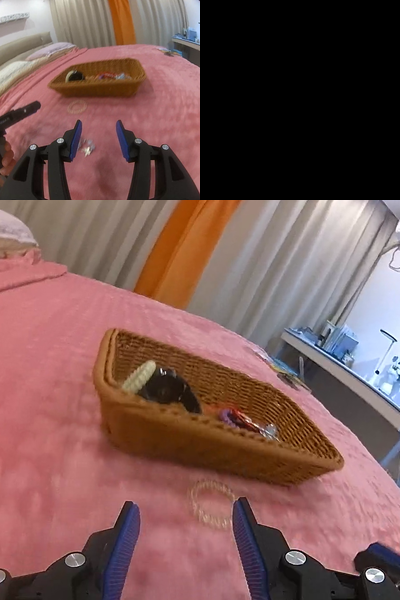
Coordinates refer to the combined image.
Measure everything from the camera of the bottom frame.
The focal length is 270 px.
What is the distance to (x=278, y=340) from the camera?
89.59 inches

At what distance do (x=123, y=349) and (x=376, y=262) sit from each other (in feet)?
9.30

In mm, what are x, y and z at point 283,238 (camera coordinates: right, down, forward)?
(669, -1328, 1864)

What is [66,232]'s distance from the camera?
1.50 m

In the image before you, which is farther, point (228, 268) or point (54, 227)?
point (228, 268)

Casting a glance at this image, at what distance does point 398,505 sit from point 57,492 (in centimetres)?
64.1

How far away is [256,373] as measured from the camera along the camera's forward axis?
77.2 centimetres

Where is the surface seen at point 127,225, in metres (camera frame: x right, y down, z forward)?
(-0.482, -1.248, 1.591)

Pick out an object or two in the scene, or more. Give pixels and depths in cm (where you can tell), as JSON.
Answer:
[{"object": "dark band", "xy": [166, 390]}, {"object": "cream hair tie", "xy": [140, 375]}, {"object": "wicker basket", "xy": [211, 448], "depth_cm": 22.8}, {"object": "clear beaded bracelet", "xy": [211, 505]}]

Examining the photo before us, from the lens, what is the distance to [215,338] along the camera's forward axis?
1024mm

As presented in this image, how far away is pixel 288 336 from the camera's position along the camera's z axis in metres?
2.13

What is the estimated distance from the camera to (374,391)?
128.9cm

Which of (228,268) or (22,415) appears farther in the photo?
(228,268)

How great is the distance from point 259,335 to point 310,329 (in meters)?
0.45

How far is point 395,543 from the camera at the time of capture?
0.30 metres

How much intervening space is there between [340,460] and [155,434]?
0.22 meters

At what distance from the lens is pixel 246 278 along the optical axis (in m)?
2.01
